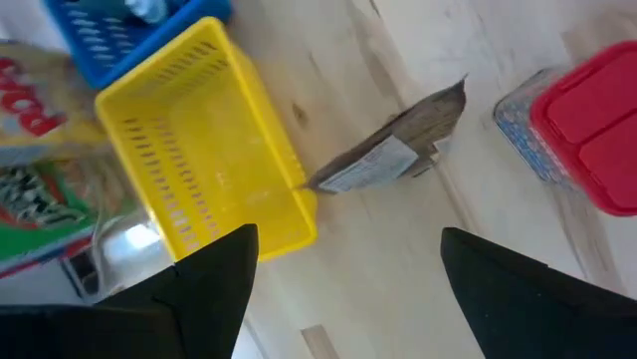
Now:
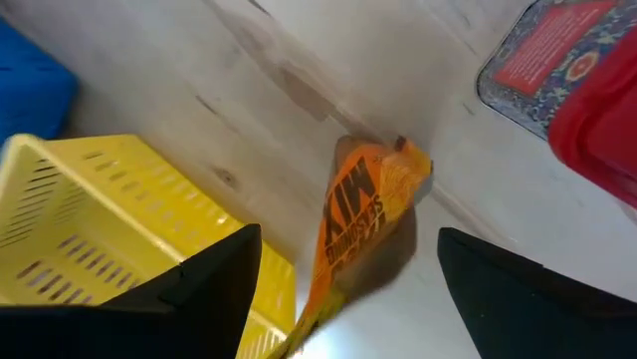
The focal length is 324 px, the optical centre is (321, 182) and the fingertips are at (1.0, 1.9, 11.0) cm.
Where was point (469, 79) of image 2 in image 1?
[490, 104]
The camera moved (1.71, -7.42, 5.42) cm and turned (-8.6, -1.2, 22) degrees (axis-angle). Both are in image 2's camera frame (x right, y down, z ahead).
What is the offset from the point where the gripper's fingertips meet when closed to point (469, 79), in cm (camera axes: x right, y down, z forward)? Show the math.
In image 1: (490, 104)
Lens distortion: small
With the camera's turn undone = (490, 104) rotated by (8.6, 1.2, -22) degrees = (455, -15)
Shift in y = -15 - 79 = -94 px
Pixels from centre = -15 - 182 = -197 px
Depth = (focal length * move down - pixels from centre * move ahead) / shift = (324 * (-7.42) - (-197) * 5.42) / (-94) = (-2404.08 - (-1067.74)) / (-94) = -1336.34 / (-94) = 14.2 cm
Right of the camera = (x - centre x) * depth / focal length = (469 - 321) * 14.2 / 324 = 6.5 cm
Down from the camera = (y - centre y) * depth / focal length = (79 - 182) * 14.2 / 324 = -4.5 cm
From the fingertips = (right, down, depth) - fingertips = (6.5, -4.5, 14.2) - (1.0, 1.9, 11.0) = (5.5, -6.4, 3.2) cm
Is that point where the fingertips would close? no
